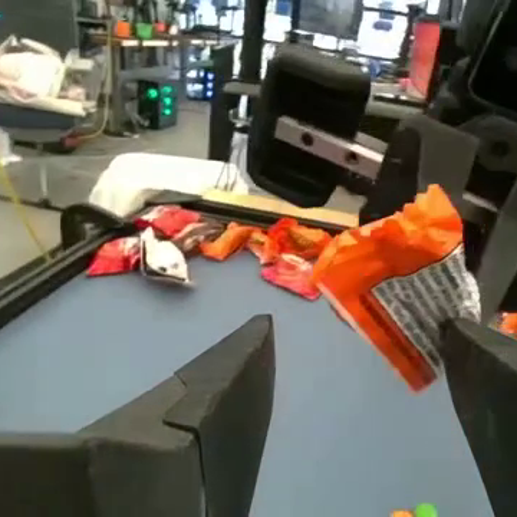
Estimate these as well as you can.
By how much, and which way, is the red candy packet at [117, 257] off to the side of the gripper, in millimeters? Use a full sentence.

The left/right gap between the gripper fingers and the red candy packet at [117, 257] measures 224mm to the left.

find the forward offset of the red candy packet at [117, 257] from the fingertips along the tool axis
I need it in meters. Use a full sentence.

Along where the gripper points, the separation between its tips and the red candy packet at [117, 257] is 0.369m.

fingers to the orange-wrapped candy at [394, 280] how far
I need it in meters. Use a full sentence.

The gap between the jaw tips and the orange-wrapped candy at [394, 280] is about 0.018m.

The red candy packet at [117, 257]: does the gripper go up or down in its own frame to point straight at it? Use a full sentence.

To aim directly at the red candy packet at [117, 257], the end effector must shift, in its own frame, down.

